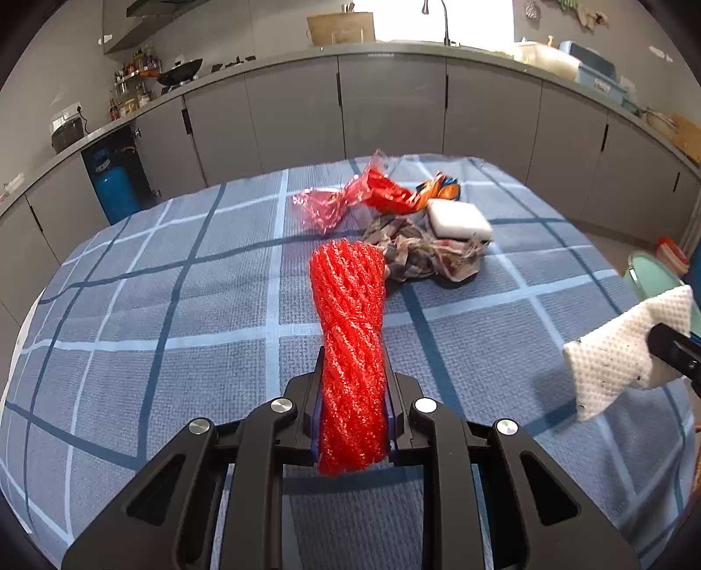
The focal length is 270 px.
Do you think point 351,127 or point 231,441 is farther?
point 351,127

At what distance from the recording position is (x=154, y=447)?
121mm

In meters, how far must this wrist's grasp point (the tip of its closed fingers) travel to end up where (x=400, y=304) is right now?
0.08

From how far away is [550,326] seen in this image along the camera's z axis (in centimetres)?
17.1

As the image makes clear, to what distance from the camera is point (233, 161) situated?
119.1 centimetres

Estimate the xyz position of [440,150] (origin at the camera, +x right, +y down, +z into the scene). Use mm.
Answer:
(382, -592, 1010)

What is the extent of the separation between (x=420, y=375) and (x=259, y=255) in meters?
0.18

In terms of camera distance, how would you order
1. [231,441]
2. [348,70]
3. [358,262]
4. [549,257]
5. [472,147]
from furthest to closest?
1. [472,147]
2. [348,70]
3. [549,257]
4. [358,262]
5. [231,441]

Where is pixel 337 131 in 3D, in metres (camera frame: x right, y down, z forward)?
(-0.060, -0.677, 1.030)

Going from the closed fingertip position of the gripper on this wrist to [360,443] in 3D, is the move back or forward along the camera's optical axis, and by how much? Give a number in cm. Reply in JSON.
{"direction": "back", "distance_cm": 5.7}

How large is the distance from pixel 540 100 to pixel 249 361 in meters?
1.31

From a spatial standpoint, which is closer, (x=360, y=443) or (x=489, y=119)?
(x=360, y=443)

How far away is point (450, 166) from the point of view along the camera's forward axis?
15.17 inches

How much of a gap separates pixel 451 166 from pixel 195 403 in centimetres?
44.9

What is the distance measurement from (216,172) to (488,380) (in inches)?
60.19

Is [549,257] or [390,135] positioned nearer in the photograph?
[549,257]

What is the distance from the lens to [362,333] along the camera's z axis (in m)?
0.10

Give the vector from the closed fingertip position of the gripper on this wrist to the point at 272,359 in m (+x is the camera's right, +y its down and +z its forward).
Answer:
(-0.051, 0.012, 0.039)

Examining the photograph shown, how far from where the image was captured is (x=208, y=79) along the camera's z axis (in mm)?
854

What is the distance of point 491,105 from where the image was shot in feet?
2.64

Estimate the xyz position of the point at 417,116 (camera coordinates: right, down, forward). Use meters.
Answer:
(0.272, -0.701, 0.922)

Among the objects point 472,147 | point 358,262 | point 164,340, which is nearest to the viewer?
point 358,262

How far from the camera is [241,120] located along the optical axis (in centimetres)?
102.4

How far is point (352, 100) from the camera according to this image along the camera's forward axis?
91.6 cm

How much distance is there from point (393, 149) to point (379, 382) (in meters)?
1.16

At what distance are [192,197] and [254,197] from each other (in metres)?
0.13

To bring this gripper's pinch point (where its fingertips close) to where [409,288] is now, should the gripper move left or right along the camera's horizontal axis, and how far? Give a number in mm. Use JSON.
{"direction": "right", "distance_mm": 46}
